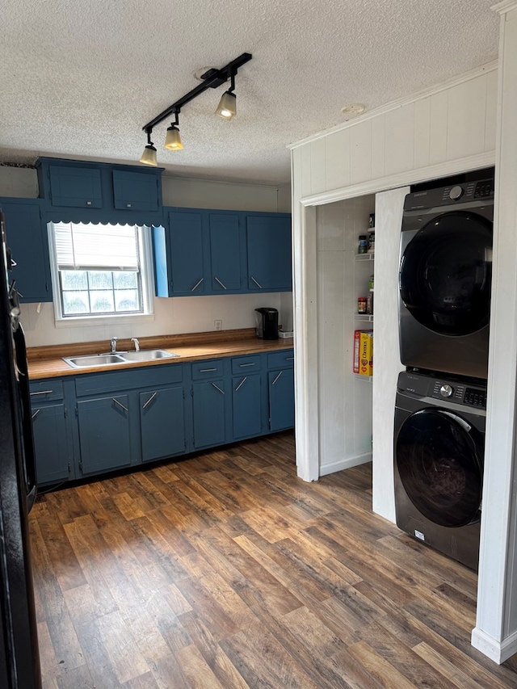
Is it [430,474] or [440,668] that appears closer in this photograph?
[440,668]

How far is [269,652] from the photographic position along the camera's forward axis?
190cm

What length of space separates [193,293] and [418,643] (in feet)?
10.1

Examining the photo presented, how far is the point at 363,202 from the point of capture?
11.5 ft

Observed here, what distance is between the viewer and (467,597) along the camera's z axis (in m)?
2.20

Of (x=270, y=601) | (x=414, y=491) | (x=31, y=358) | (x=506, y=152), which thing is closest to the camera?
(x=506, y=152)

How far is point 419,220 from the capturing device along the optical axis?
7.91 feet

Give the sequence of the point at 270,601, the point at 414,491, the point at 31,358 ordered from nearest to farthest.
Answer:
the point at 270,601 → the point at 414,491 → the point at 31,358

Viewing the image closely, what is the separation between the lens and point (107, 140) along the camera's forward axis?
3.07 meters

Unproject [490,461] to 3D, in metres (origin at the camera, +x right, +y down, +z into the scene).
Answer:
(0.91, 0.46, 1.81)

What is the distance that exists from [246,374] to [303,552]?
5.97 feet

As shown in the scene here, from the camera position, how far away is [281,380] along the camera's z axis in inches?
171

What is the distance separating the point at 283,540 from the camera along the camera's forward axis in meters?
2.71

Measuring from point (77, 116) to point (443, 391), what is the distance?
2503mm

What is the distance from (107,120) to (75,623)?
2.64m

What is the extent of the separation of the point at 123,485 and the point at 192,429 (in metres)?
0.72

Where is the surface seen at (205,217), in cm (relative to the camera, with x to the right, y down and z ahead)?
(-47, -114, 416)

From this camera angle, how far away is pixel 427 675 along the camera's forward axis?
1769 mm

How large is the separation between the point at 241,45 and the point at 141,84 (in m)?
0.60

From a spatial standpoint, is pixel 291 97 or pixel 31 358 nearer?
pixel 291 97

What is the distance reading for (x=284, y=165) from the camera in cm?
396

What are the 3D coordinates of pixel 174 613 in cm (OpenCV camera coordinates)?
(-39, 124, 214)

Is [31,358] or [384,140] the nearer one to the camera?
[384,140]
